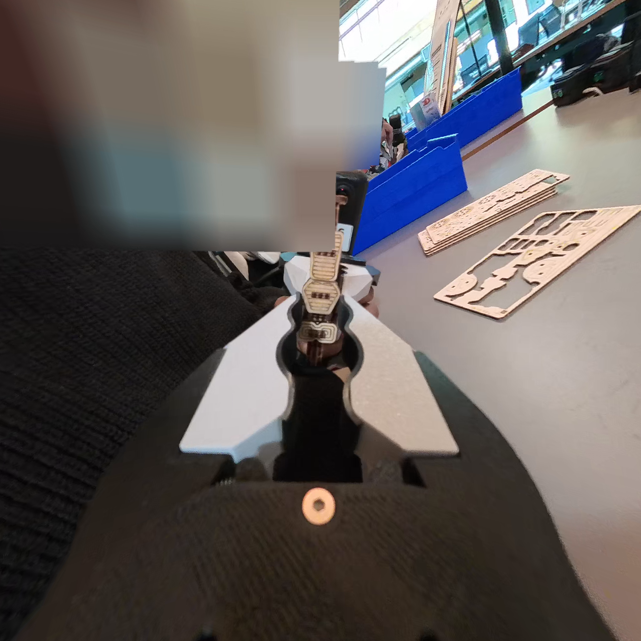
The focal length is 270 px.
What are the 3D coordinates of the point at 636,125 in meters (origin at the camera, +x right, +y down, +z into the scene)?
(0.421, -0.260, 0.358)

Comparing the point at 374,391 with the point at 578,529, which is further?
the point at 578,529

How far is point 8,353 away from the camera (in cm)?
10.3

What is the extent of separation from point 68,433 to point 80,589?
0.305 feet

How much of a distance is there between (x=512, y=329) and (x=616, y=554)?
14.6cm

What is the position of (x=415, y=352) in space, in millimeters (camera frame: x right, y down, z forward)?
(33, 11, 93)

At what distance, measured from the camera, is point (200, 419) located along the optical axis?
0.070m

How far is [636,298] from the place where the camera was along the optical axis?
0.180 m

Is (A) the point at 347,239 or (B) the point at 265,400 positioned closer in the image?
(B) the point at 265,400

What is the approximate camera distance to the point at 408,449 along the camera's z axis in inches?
2.50

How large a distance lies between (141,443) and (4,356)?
0.286ft

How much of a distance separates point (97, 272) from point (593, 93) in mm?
913

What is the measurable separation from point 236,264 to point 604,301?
118.4 centimetres

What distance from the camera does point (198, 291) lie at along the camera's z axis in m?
0.224

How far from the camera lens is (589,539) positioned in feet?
0.371

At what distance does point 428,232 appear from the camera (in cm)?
44.9

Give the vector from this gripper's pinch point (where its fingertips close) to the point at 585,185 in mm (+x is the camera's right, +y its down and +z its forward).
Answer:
(312, -145, 165)

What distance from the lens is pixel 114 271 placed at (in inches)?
6.12

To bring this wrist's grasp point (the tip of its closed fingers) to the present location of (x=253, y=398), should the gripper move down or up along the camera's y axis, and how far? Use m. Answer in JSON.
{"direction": "down", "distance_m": 0.036}

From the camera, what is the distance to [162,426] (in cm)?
6.8

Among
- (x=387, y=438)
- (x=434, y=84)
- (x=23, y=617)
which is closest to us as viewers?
(x=387, y=438)

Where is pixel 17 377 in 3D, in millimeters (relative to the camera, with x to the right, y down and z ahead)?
(-116, 22, 103)

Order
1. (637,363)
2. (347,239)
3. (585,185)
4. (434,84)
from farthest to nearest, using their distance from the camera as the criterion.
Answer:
(434,84) > (585,185) > (347,239) > (637,363)

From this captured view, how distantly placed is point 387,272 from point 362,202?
0.196 meters

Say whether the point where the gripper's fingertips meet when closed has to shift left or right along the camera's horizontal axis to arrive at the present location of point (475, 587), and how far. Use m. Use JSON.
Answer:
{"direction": "right", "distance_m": 0.023}

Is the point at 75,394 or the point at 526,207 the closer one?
the point at 75,394

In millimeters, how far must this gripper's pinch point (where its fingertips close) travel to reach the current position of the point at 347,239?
157
